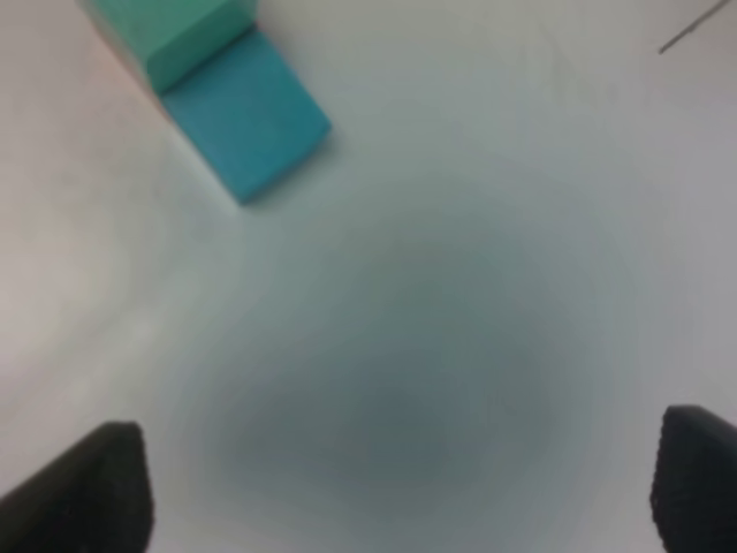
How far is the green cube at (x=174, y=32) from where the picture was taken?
0.216 metres.
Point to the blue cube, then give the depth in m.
(x=244, y=119), 0.247 metres
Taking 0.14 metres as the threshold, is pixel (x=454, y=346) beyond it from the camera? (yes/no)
Yes.
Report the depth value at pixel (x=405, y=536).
0.277 metres.
